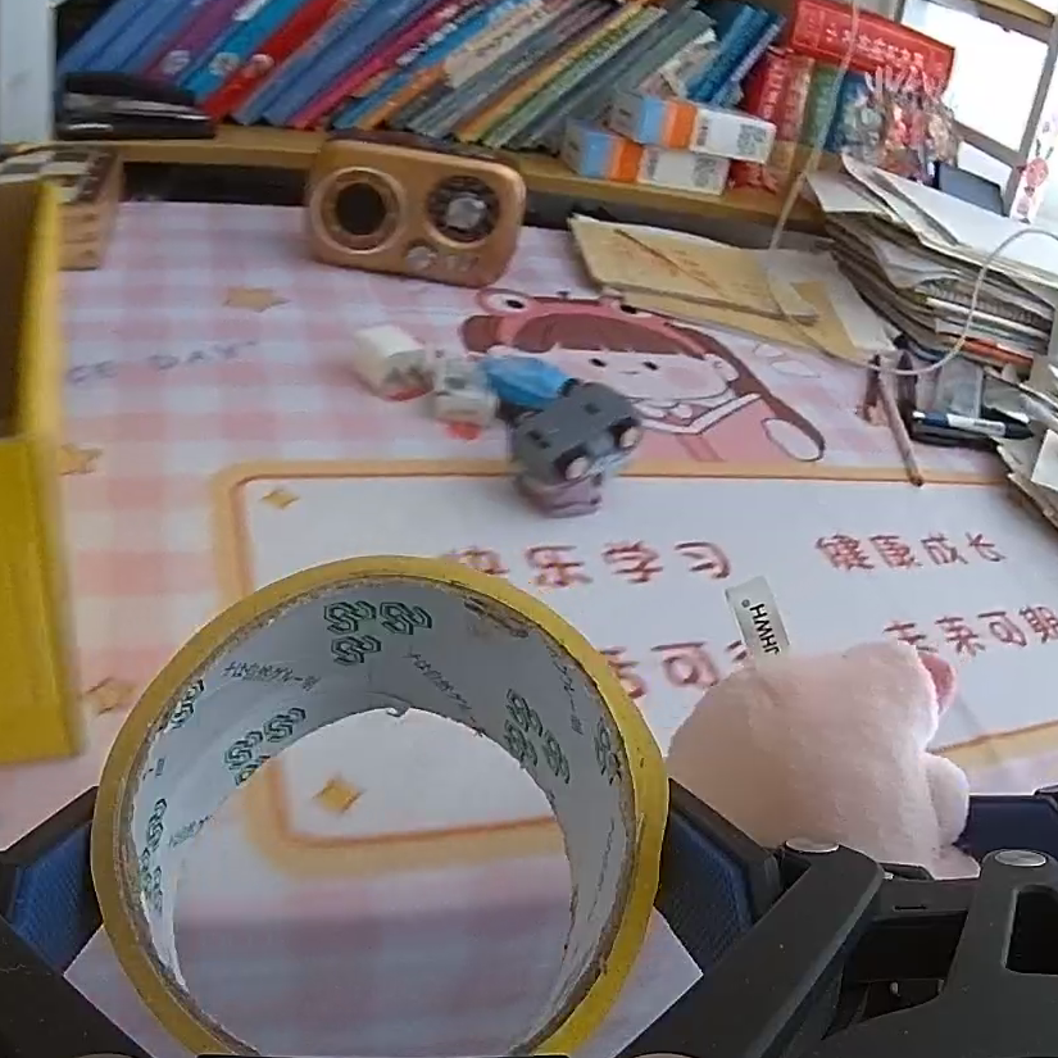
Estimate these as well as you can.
Relative to the yellow tape roll, is the small wooden radio farther from or closer to the camera?
Answer:
farther
To head to the yellow tape roll, should the small wooden radio move down or up in the image?
Answer:
down
